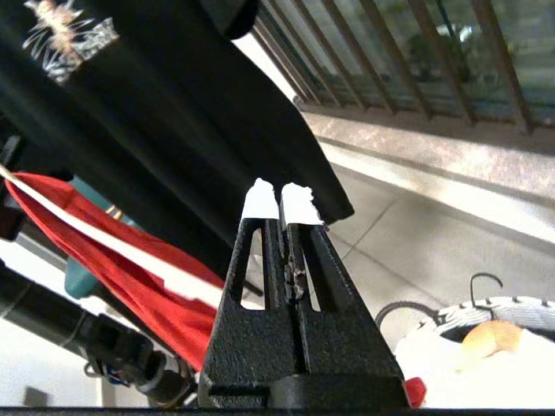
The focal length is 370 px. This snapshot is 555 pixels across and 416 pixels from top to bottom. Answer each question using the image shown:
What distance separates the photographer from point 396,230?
1.289 m

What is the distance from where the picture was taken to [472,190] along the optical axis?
965 millimetres

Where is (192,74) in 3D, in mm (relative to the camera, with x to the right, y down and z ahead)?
(-132, -205, 562)

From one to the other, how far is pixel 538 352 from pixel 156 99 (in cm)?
68.5

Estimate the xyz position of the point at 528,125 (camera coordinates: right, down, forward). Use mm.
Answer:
(514, -169, 805)

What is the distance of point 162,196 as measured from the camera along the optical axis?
0.658 metres

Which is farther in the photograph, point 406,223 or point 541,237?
point 406,223

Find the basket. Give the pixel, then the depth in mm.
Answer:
(522,308), 633 mm

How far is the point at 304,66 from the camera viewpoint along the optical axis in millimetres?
1422

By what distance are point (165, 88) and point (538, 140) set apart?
0.743 metres

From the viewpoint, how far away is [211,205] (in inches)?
26.02

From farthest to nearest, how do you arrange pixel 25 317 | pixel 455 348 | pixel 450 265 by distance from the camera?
1. pixel 450 265
2. pixel 455 348
3. pixel 25 317

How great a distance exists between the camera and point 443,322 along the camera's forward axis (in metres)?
0.698

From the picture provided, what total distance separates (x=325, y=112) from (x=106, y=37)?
3.798ft

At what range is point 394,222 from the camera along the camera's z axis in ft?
4.311

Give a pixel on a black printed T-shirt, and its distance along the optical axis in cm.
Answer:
[163,115], 58.2 cm

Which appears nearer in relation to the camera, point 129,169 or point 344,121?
point 129,169

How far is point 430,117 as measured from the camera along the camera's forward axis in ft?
3.518

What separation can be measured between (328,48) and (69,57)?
879mm
